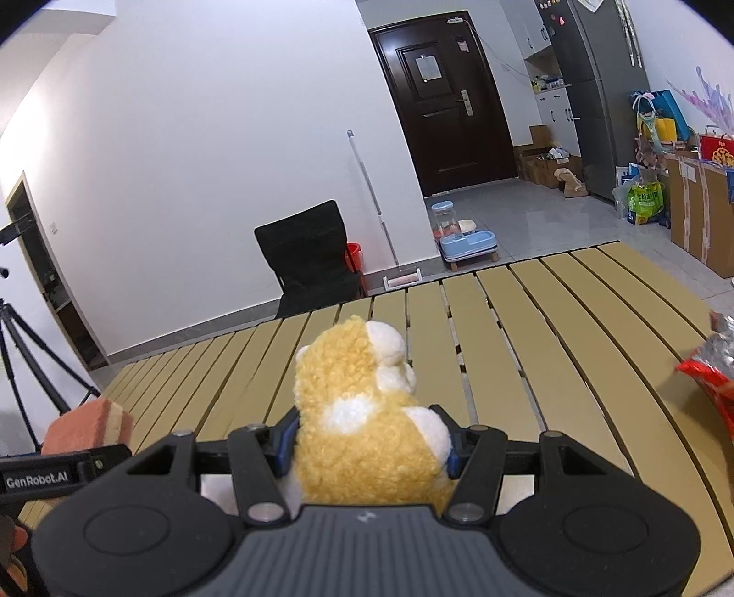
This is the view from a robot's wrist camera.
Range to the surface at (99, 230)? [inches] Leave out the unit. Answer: 70.3
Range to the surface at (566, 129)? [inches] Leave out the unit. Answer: 99.4
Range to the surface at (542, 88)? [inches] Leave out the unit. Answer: 103.0
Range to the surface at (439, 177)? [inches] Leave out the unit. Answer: 140.2
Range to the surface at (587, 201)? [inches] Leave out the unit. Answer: 85.8
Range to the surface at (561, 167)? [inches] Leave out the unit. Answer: 93.1
